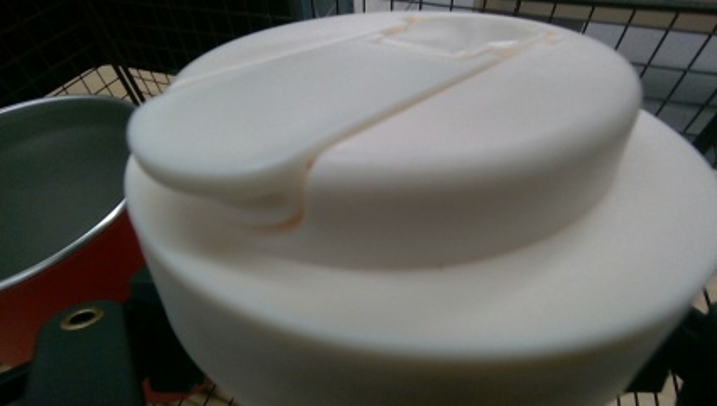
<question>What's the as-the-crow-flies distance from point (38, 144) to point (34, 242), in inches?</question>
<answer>1.5 inches</answer>
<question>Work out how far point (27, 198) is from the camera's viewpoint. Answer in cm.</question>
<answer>14.4 centimeters</answer>
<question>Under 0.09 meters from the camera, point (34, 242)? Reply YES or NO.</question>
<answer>NO</answer>
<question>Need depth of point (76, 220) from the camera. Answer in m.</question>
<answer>0.153 meters</answer>
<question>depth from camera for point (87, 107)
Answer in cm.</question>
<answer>13.9 centimeters</answer>
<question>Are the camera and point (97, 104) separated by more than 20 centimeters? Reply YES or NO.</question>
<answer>NO</answer>
